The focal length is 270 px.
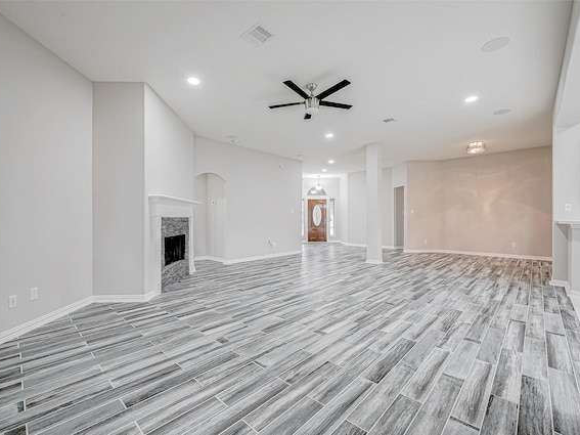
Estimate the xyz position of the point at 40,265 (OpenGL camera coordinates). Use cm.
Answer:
(-271, -52, -277)

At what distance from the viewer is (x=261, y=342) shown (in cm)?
239

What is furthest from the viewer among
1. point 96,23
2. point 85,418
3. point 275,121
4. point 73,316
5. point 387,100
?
point 275,121

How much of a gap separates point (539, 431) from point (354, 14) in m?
3.25

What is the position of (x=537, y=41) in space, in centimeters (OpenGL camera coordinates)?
(262, 187, -295)

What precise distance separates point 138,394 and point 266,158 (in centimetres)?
662

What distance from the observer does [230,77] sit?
3526 millimetres

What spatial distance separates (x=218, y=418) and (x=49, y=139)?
337cm

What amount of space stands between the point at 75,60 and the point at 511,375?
5.26 m

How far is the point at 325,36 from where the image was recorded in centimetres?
277

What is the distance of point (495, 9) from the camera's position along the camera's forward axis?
2468mm

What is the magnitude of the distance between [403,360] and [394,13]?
300cm

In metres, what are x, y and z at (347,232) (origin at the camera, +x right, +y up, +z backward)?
(2.40, -0.65, -11.42)

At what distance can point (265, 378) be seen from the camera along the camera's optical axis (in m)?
1.85

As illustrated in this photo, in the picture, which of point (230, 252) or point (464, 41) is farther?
point (230, 252)

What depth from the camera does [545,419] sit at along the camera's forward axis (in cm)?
155

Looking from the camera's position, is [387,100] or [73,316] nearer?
[73,316]

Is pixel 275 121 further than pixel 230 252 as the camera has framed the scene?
No

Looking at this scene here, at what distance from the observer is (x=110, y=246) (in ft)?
11.6

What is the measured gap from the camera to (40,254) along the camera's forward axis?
9.09 feet

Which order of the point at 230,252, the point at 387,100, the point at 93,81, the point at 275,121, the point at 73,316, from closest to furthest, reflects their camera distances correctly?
the point at 73,316, the point at 93,81, the point at 387,100, the point at 275,121, the point at 230,252

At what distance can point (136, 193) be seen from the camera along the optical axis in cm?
359

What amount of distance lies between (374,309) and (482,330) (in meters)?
1.04
